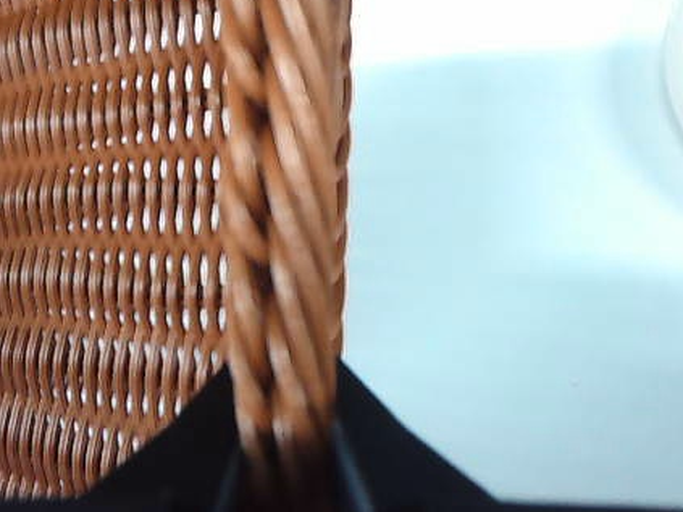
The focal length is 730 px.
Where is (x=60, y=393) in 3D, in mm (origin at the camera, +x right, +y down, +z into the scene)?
(-80, 39, 206)

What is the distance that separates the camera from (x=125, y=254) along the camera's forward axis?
0.637ft

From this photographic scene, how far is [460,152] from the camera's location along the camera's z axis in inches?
14.95

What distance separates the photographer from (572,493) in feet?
1.00

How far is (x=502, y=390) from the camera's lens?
12.88 inches

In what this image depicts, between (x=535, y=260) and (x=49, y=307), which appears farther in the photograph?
(x=535, y=260)

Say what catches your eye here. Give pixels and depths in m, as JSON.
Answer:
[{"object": "wicker basket", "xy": [79, 239], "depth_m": 0.203}]

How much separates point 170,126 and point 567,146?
0.771 ft

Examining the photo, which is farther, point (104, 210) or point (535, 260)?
point (535, 260)

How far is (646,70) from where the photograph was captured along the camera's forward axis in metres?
0.37

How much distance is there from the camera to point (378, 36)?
0.43m

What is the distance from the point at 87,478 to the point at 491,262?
0.21 m

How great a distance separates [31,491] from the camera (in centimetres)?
21.0

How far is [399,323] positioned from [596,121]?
0.14 meters

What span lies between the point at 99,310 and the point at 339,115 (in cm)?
12.7

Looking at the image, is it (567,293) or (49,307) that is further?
(567,293)

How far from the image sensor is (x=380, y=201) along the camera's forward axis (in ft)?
1.25

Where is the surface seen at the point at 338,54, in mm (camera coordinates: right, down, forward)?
(0, -27, 95)
